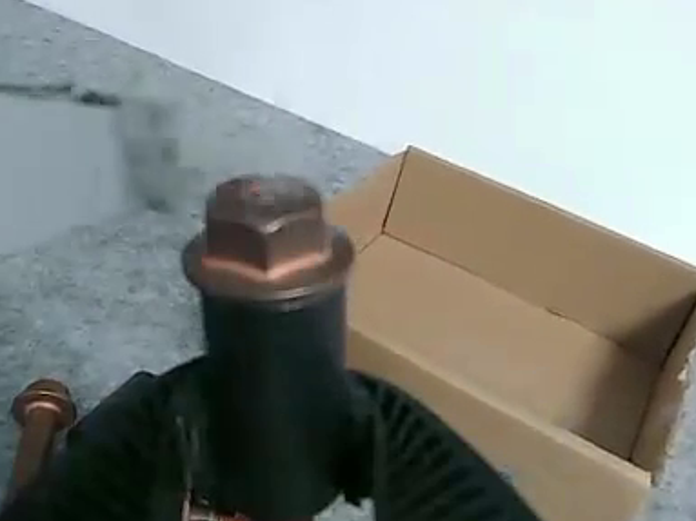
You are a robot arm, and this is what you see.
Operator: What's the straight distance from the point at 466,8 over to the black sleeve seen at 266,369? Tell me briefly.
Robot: I get 0.396 m.
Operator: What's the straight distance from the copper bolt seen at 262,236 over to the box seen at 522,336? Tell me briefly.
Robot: I get 0.292 m.
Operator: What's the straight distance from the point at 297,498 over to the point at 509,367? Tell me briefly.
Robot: I get 0.249 m.
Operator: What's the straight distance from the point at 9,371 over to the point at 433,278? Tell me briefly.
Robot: I get 0.193 m.
